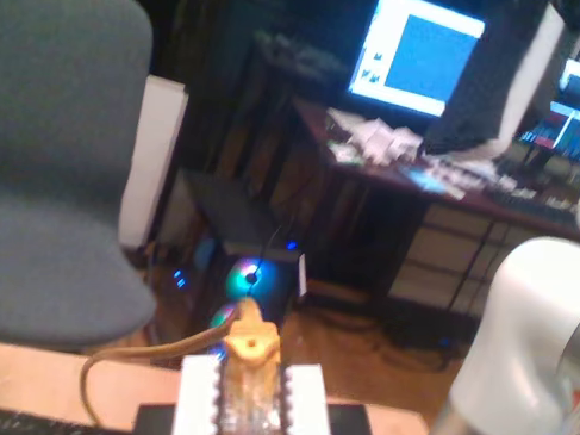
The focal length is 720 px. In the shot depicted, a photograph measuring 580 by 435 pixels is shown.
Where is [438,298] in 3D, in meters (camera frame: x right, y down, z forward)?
(0.473, 0.258, 2.332)

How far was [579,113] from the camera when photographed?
1.982 meters

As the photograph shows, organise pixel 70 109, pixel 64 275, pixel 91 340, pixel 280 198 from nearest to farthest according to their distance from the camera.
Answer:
pixel 91 340, pixel 64 275, pixel 70 109, pixel 280 198

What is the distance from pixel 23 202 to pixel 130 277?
0.270 meters

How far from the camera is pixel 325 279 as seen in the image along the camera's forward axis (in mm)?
2234

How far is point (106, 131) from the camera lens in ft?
4.814

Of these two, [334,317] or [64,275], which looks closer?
[64,275]

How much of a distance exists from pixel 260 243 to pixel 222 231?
0.090 metres

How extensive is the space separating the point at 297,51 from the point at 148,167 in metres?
0.609

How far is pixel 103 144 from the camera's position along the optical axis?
1466mm

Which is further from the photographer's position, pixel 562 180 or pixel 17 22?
pixel 562 180

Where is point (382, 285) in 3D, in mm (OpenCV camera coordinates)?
(286, 209, 2246)

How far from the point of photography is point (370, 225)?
2.160 m

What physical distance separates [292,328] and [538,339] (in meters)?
1.722

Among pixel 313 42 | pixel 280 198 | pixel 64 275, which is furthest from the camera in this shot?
pixel 313 42

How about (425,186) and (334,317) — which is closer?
(425,186)

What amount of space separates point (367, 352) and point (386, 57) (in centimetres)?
92.8

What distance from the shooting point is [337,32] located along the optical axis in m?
2.250

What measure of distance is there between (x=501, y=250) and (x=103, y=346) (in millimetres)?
1429

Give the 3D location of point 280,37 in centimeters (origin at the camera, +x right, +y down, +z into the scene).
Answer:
(-2.9, -54.5, 220.7)

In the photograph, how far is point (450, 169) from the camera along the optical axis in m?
1.845

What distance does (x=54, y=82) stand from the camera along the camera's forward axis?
1384 mm

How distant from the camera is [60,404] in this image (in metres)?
0.671
